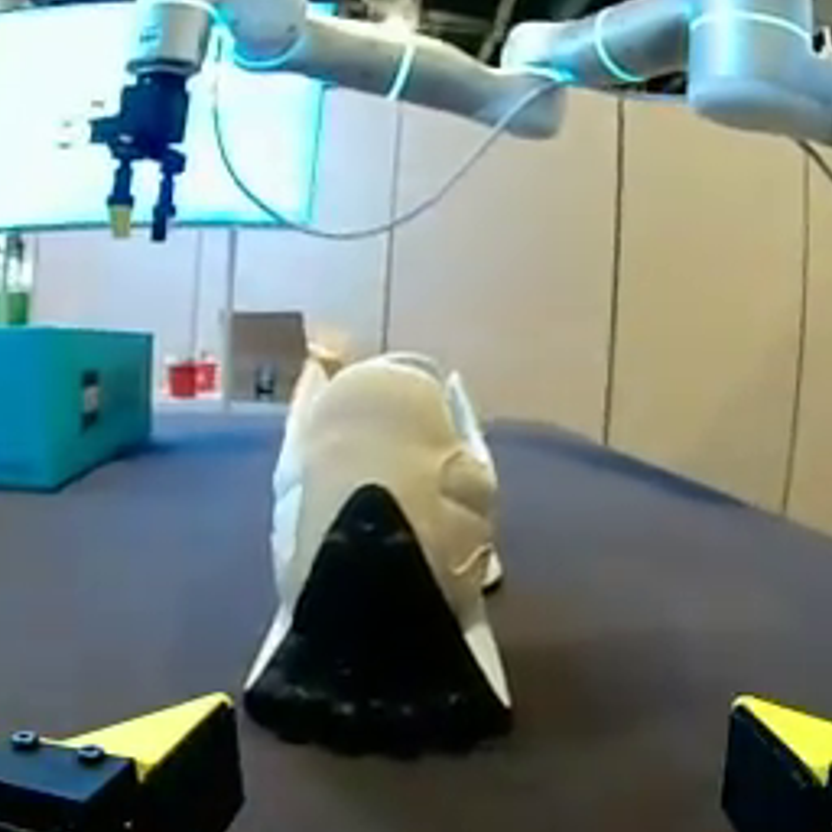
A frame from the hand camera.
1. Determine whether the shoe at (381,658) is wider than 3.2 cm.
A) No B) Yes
B
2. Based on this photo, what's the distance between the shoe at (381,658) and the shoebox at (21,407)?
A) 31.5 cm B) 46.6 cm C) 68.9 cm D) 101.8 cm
B
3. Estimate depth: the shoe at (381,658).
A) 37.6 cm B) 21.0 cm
B
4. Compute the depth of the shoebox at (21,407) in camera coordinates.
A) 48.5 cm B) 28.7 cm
A
